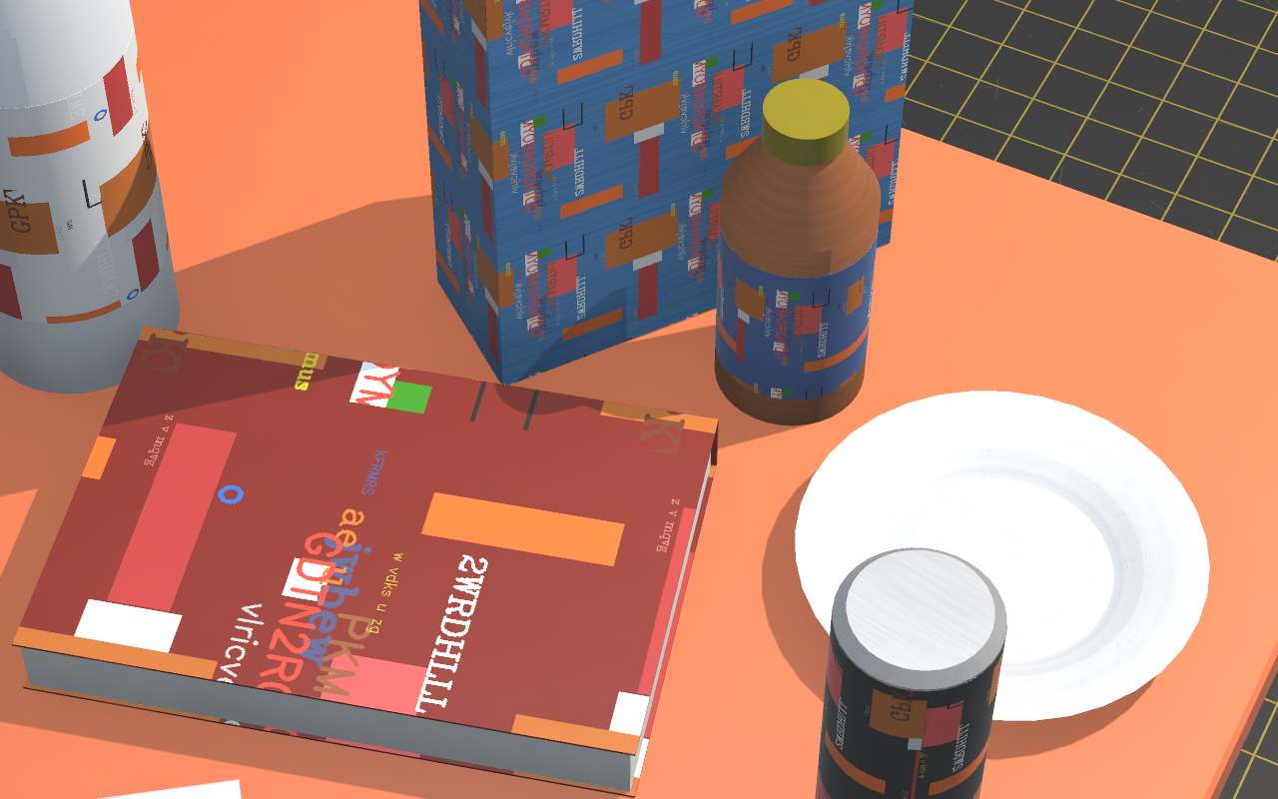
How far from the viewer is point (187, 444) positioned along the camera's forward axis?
1107mm

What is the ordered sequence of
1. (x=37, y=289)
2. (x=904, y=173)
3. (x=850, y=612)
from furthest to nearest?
(x=904, y=173) > (x=37, y=289) > (x=850, y=612)

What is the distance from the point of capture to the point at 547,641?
3.451 feet

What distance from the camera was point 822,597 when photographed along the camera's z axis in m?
1.079

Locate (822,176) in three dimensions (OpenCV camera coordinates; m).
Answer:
(0.064, -0.077, 1.067)

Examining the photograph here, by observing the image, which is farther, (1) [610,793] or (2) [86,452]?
(2) [86,452]

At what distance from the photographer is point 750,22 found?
1076 millimetres

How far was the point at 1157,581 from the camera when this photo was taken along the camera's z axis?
1.089 meters

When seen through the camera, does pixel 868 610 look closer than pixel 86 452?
Yes

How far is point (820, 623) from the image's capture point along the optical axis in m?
1.090

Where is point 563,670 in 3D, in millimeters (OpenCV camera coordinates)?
(-26, 92, 1044)

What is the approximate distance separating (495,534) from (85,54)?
0.714ft

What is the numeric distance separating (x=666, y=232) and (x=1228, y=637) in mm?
251

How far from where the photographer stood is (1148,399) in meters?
1.158

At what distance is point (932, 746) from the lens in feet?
3.079

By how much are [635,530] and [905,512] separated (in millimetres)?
104

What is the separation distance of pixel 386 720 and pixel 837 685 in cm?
17.8
